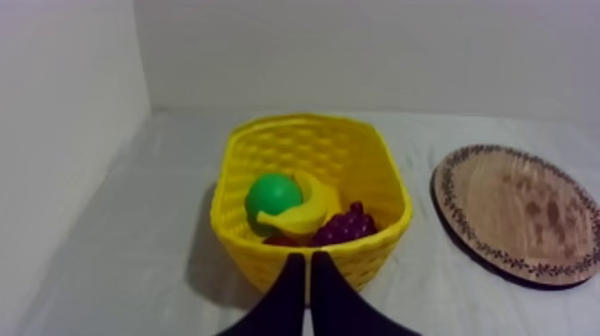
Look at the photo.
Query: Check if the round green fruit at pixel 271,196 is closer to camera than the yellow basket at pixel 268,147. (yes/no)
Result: yes
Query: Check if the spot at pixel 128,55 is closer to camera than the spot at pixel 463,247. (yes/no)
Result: no
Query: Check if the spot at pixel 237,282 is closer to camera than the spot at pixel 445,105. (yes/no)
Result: yes
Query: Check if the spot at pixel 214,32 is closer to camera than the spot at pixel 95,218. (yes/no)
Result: no
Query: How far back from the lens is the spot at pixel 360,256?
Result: 288 millimetres
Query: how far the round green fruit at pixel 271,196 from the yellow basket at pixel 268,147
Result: 87 millimetres
